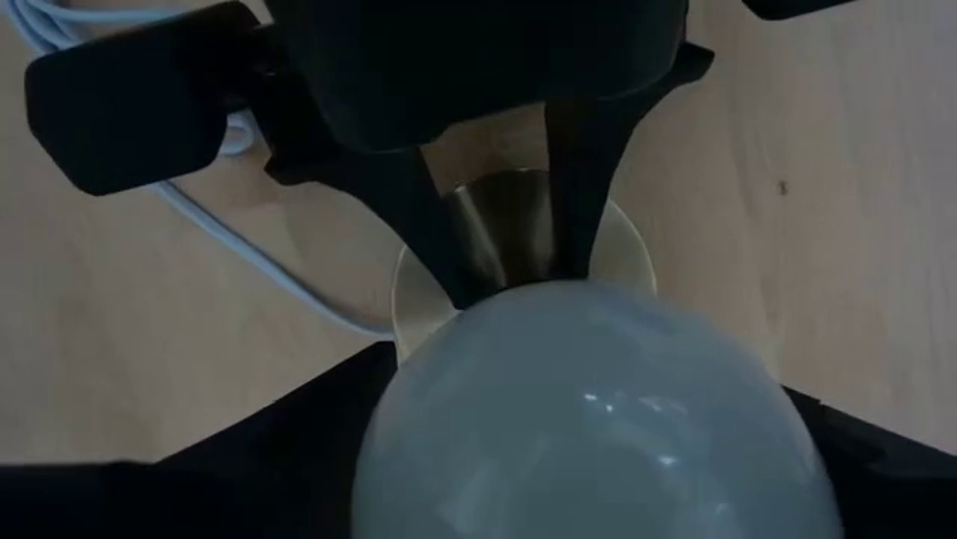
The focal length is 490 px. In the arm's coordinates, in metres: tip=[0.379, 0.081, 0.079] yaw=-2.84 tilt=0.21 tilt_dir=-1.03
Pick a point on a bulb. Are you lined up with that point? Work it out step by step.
Bulb: pixel (591, 412)
Spot straight below the gripper: (527, 355)
Offset right in the picture ~ 0.006 m
Offset up in the picture ~ 0.008 m (measured in the arm's xy plane; from this camera angle, the point appears below the landing spot)
Picture right, in the arm's axes = (cos(yaw), sin(yaw)) = (cos(-2.84), sin(-2.84)) = (-0.955, -0.297)
Picture up, in the arm's axes = (-sin(yaw), cos(yaw)) = (0.297, -0.955)
Move = offset right * picture right + offset up * picture up = 0.006 * (-0.955, -0.297) + 0.008 * (0.297, -0.955) = (-0.003, -0.009) m
Goal = tip + move = (0.379, 0.081) + (-0.003, -0.009) = (0.376, 0.072) m
Length of the move = sqrt((-0.003)**2 + (-0.009)**2) = 0.009 m
Lined up (within 0.02 m)? 0.009 < 0.02, so yes
